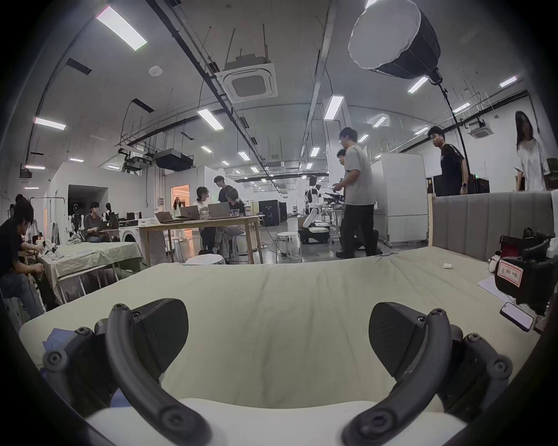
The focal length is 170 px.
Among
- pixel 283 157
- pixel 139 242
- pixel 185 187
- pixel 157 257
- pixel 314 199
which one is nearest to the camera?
pixel 139 242

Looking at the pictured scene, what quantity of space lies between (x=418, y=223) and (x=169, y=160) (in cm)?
800.5

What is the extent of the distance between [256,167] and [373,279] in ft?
28.041

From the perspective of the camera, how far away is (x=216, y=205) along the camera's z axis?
2.096 metres

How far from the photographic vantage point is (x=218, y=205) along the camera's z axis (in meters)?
2.093

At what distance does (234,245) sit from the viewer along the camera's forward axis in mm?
2595

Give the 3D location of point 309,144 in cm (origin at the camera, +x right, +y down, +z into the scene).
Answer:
(149.9, -395.7, 758.4)

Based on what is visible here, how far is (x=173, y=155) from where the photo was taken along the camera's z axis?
16.832 feet

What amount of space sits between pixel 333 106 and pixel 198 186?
593.3 centimetres

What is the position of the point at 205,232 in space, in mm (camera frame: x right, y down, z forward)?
(-1190, 148, 2481)

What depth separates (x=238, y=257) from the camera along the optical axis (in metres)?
2.923

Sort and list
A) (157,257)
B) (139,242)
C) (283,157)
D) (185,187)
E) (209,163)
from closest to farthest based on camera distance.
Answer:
(139,242) → (157,257) → (185,187) → (209,163) → (283,157)

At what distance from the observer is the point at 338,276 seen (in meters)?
0.688

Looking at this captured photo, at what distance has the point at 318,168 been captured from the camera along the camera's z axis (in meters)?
8.238

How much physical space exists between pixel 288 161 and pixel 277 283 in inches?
350.94

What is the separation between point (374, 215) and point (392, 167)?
1.169m

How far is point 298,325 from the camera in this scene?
38.4 centimetres

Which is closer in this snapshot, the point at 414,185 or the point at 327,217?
the point at 414,185

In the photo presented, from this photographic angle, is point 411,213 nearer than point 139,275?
No

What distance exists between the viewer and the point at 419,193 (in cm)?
240.7

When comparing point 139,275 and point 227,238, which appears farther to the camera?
point 227,238

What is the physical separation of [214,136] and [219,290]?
331.48 inches

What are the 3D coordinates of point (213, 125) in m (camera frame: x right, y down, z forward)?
(-1.866, -2.764, 3.884)
